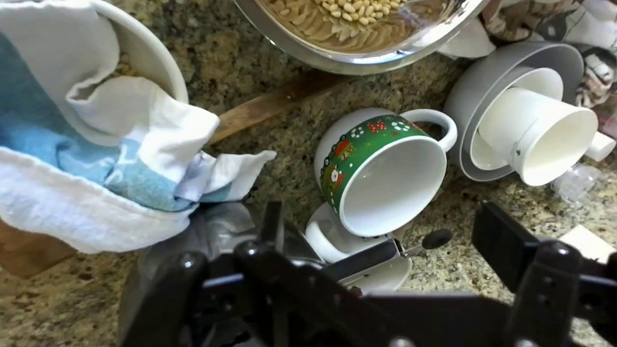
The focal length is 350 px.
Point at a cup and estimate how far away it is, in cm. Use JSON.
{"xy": [371, 189], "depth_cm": 39.3}
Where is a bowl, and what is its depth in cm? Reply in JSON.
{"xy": [153, 63], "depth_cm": 21.9}
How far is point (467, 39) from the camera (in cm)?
35.4
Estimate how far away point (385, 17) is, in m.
0.293
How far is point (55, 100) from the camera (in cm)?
23.1
